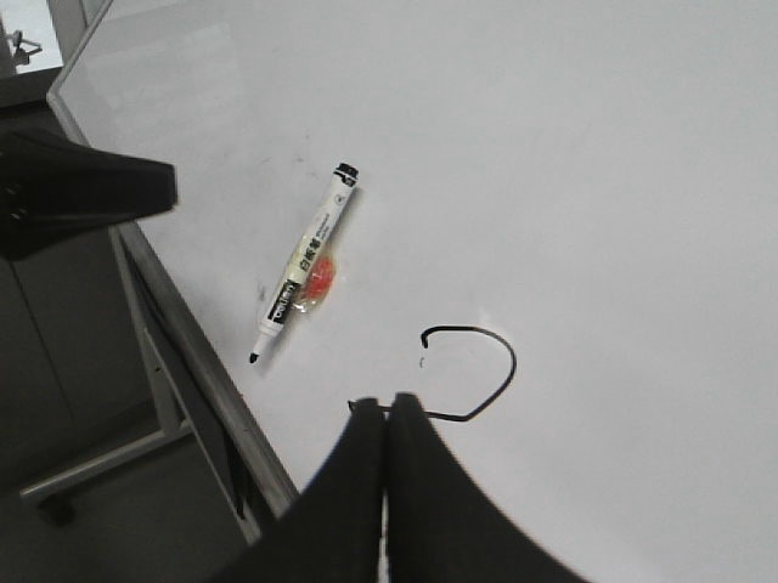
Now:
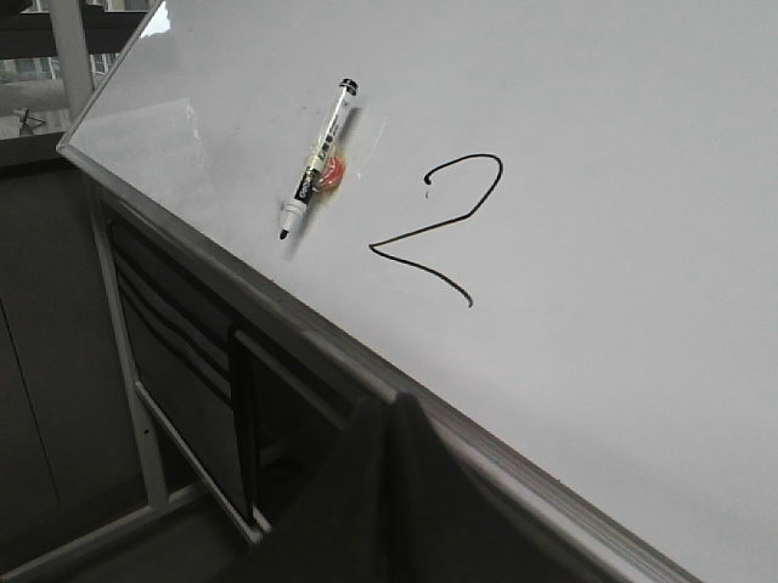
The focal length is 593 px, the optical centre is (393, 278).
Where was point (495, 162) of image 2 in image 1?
[507, 353]
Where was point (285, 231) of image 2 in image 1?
[254, 354]
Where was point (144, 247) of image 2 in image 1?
hidden
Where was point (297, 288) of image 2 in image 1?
[266, 419]
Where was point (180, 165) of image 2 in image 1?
hidden
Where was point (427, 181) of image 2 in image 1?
[424, 342]
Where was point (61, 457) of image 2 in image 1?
[73, 385]
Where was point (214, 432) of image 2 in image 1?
[207, 431]
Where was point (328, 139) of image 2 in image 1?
[314, 244]
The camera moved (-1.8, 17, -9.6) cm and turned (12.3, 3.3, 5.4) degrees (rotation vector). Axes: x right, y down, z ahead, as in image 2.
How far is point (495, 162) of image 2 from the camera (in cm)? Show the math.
Same point in image 1: (507, 353)
Lens distortion: small
Without the rotation = (507, 353) rotated by (-12.3, -3.3, -5.4) degrees = (490, 476)
Shift in y = 476 - 162 = 314 px
Pixels from centre = 476 - 278 = 198 px
Depth = (focal length · move down - pixels from centre · move ahead) / shift = (593 · 17 - 198 · (-9.6)) / 314 = (10081 - (-1900.8)) / 314 = 11981.8 / 314 = 38.2 cm
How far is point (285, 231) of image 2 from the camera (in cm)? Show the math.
Same point in image 1: (254, 354)
Lens distortion: small
Without the rotation = (254, 354) rotated by (-12.3, -3.3, -5.4) degrees = (223, 507)
Shift in y = 507 - 231 = 276 px
Pixels from centre = 507 - 278 = 229 px
Depth = (focal length · move down - pixels from centre · move ahead) / shift = (593 · 17 - 229 · (-9.6)) / 276 = (10081 - (-2198.4)) / 276 = 12279.4 / 276 = 44.5 cm
